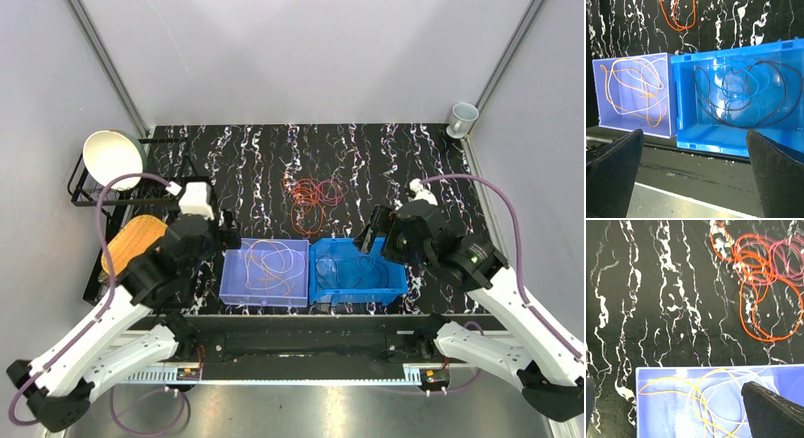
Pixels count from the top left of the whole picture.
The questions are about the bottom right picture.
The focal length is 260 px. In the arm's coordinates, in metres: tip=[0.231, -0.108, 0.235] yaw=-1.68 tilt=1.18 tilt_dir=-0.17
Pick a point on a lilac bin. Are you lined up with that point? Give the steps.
Lilac bin: pixel (663, 431)
Where the gripper would land if it went straight down: (647, 414)
Error right in the picture ≈ 0.023 m
Error up in the picture ≈ -0.023 m
Picture right, in the arm's axes = (cos(yaw), sin(yaw)) = (cos(-1.68), sin(-1.68)) = (-0.109, -0.994)
Picture up, in the arm's axes = (-sin(yaw), cos(yaw)) = (0.994, -0.109)
Move = error right × picture right + error up × picture up = 0.023 × (-0.109, -0.994) + (-0.023) × (0.994, -0.109) = (-0.025, -0.020) m
Target = tip + move = (0.231, -0.108) + (-0.025, -0.020) = (0.206, -0.128) m
Length of the move = √((-0.025)² + (-0.020)²) = 0.032 m
Lined up (within 0.02 m)? 0.032 ≥ 0.02, so no
